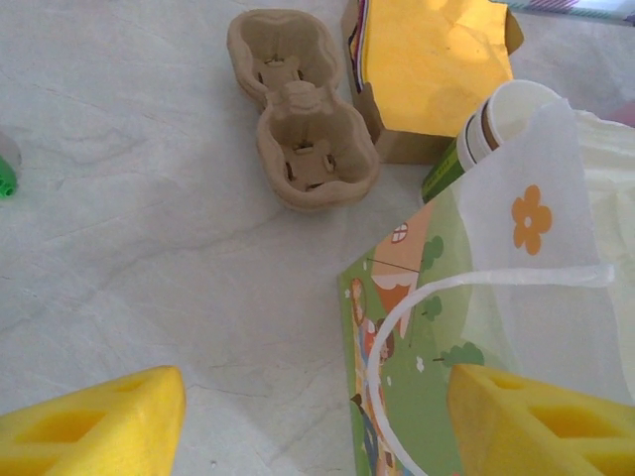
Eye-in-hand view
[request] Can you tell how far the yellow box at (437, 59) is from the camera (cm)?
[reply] 45.0 cm
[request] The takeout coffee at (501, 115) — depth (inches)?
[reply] 11.8 in
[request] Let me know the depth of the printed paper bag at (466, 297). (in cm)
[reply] 18.8 cm
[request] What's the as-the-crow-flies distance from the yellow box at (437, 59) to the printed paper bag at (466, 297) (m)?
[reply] 0.361 m
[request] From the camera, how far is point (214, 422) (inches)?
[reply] 12.1 in
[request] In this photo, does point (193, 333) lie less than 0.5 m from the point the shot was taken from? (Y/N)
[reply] Y
